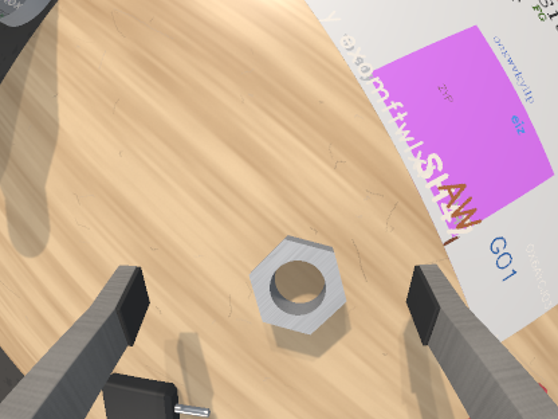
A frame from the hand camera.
Q: Up or down in my own frame, to aim at the charger?
A: down
Q: Teleop check: in the wrist view, should I jog up or down to line up with the sheet of paper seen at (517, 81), and how far? (Unit: meters) Roughly is fine.
A: 0.07 up
Q: Tell me the distance from the viewpoint to the sheet of paper. (Unit: meters) Roughly is fine. Leave out the unit.
A: 0.13
Q: How far in front of the tool tip does the nut seen at (286, 308) sit along the approach axis, ignoring sideways offset? (Unit: meters) Roughly is fine. Leave out the unit.
A: 0.01
Q: vertical offset, wrist-cam image, gripper line to the nut seen at (286, 308)
(Unit: meters) Roughly is fine.
A: 0.02 down
Q: In the wrist camera image, what side-to-side and up-down translation aligns the tool tip with the spot at pixel (0, 364)? (Unit: meters) Roughly is fine.
A: 0.17 left; 0.09 down
Q: Give the lateral move that would center the gripper on the sheet of paper. (Unit: meters) Roughly is fine.
A: 0.11 right
